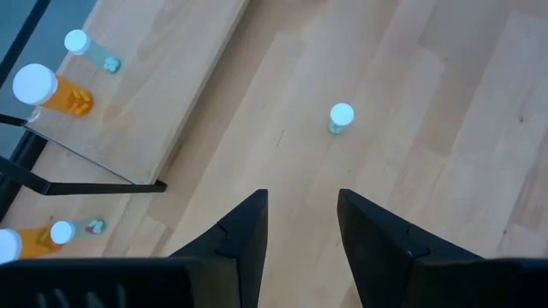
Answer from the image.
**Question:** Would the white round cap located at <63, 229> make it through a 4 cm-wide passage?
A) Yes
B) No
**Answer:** A)

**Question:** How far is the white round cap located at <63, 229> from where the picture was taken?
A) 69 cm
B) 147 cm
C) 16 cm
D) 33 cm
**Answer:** D)

